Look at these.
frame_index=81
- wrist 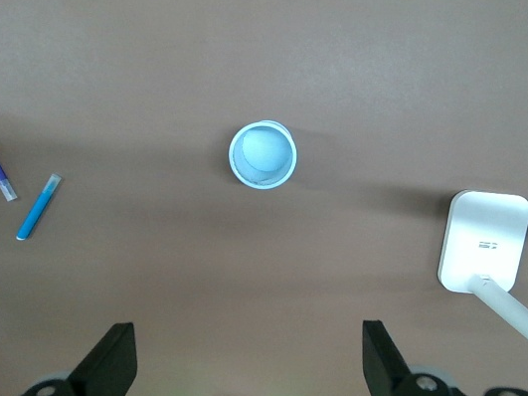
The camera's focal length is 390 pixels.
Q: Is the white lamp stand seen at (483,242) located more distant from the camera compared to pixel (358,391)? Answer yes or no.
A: No.
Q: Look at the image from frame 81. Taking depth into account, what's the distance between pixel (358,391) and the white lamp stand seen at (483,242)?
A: Approx. 13.5 in.
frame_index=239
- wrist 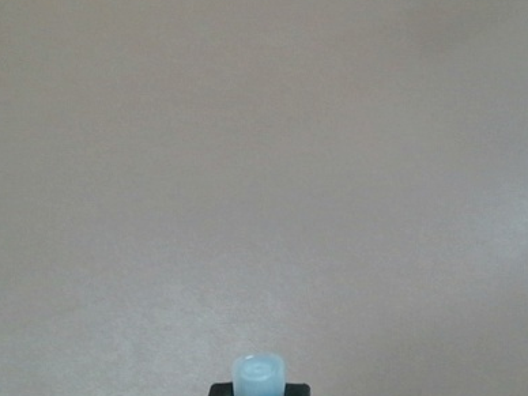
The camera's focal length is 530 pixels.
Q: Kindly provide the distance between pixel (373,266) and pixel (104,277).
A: Approx. 7.4 in.
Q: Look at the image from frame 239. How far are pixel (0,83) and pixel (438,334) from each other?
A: Approx. 13.7 in.
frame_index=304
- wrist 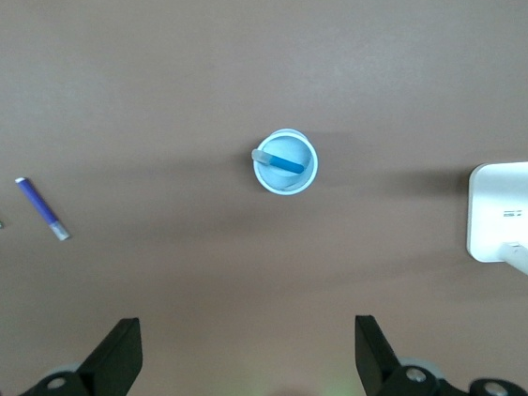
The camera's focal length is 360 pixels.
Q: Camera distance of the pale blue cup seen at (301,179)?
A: Approx. 22.1 in.
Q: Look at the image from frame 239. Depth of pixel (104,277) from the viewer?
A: Approx. 12.7 in.
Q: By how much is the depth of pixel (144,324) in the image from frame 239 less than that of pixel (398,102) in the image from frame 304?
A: 9.9 in.
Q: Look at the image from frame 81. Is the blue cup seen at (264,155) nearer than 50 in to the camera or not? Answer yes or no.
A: Yes.
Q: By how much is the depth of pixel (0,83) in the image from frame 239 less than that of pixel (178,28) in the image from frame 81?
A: 8.6 in.
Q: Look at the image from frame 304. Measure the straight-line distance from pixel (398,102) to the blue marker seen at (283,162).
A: Approx. 8.2 in.
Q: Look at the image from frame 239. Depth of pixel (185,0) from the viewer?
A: Approx. 17.1 in.
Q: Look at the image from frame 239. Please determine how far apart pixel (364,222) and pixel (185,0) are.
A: Approx. 9.0 in.
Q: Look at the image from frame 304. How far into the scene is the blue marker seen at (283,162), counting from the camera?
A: Approx. 22.0 in.
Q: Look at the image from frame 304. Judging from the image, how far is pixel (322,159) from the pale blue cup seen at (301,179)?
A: Approx. 2.6 in.
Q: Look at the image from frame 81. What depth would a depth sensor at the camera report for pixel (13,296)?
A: Approx. 27.5 in.
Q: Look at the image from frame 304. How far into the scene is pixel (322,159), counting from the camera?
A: Approx. 23.7 in.
